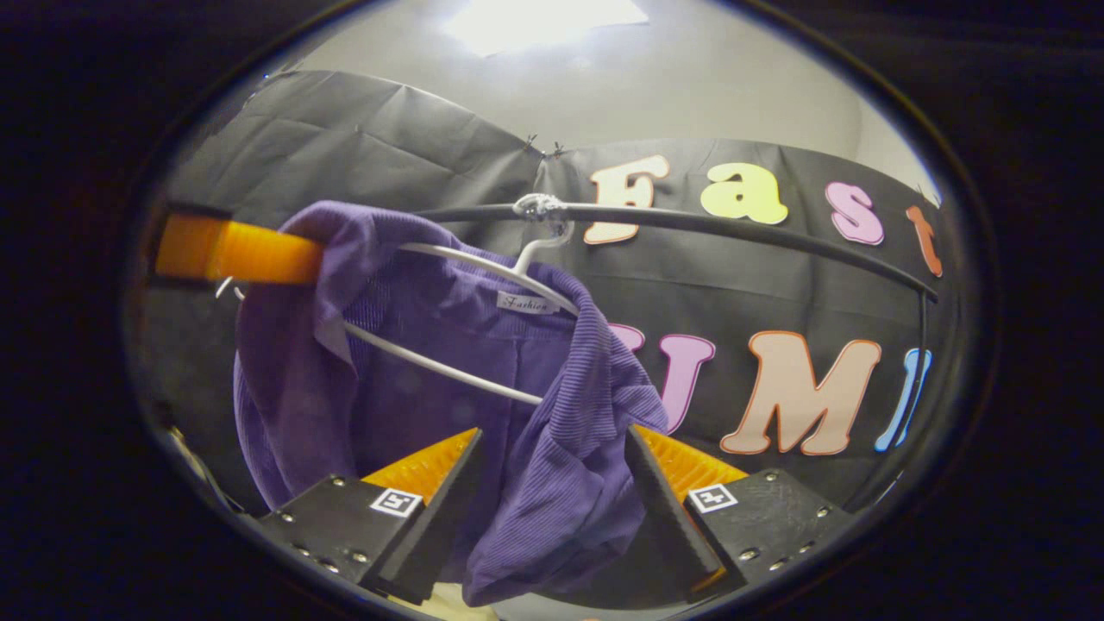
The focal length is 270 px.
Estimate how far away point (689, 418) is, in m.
0.491
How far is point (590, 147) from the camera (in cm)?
91.8
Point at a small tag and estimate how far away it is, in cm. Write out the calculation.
Pixel: (530, 304)
Endpoints: (497, 299), (558, 309)
Span in pixels = √((558 − 497)² + (309 − 299)²) = 62 px
Physical span ≈ 4.9 cm
Distance = focal length × physical span / span in pixels = 270 × 4.9 / 62 = 21.3 cm
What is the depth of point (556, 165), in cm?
97.8
